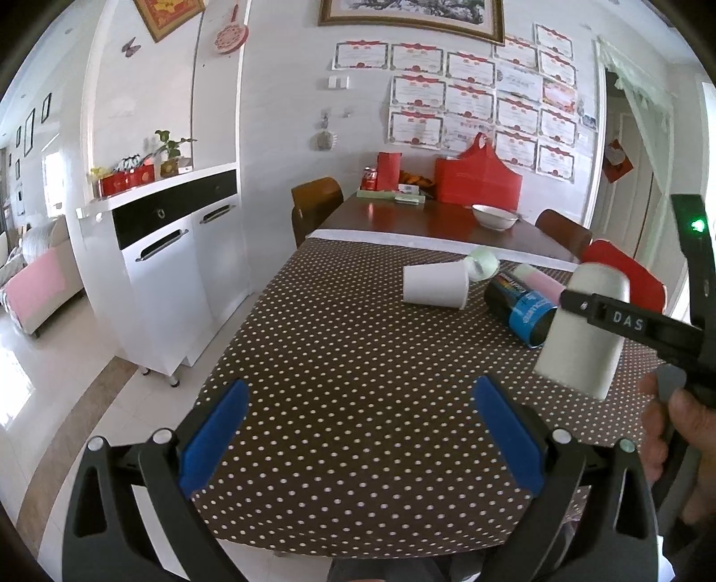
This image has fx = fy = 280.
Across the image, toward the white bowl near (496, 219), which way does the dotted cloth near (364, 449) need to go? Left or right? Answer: right
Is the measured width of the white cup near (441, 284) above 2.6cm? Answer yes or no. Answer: yes
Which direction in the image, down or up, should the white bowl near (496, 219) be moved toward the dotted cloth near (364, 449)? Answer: down
